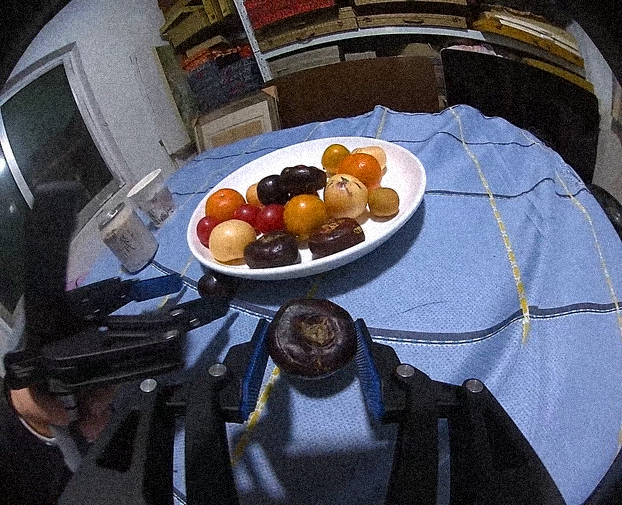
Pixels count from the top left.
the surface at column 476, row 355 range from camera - 11.0 cm
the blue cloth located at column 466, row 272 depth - 15.4 cm
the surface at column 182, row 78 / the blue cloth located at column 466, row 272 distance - 187.5 cm
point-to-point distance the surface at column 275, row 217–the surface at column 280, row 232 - 2.1 cm
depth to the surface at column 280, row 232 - 19.2 cm
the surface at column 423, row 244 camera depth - 18.4 cm
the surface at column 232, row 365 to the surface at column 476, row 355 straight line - 13.2 cm
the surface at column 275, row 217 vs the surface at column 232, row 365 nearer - The surface at column 232, row 365
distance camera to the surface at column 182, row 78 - 107.9 cm
